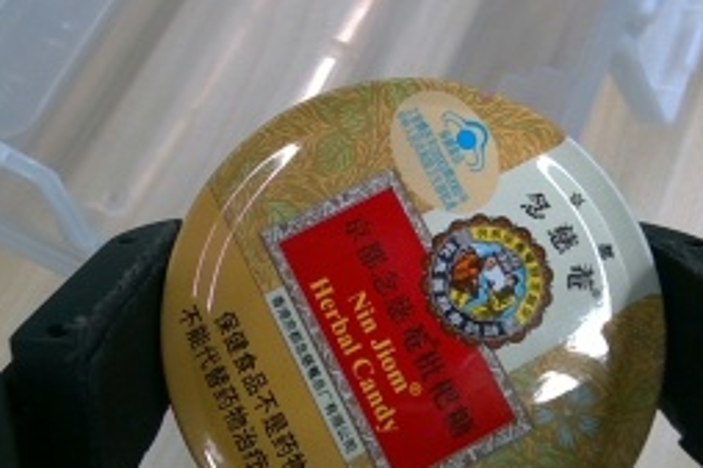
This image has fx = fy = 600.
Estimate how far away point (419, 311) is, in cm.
7.8
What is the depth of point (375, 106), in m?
0.082
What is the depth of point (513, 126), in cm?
8.2
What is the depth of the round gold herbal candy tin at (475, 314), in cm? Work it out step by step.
True span ≈ 6.6 cm
Edges: (164, 314), (660, 314)
Apparent span = 660 - 164 = 496 px
Depth = focal length · true span / apparent span = 600 · 6.6 / 496 = 8.0 cm
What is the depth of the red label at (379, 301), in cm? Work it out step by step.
True span ≈ 3.4 cm
Edges: (335, 217), (457, 450)
Apparent span = √((457 - 335)² + (450 - 217)²) = 263 px
Depth = focal length · true span / apparent span = 600 · 3.4 / 263 = 7.8 cm
